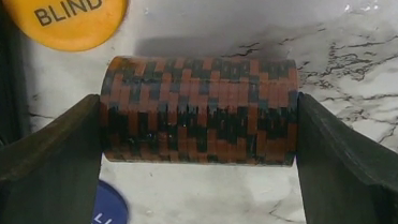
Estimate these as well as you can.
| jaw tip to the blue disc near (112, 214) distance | 10.4 centimetres |
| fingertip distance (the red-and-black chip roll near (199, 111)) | 1.4 centimetres |
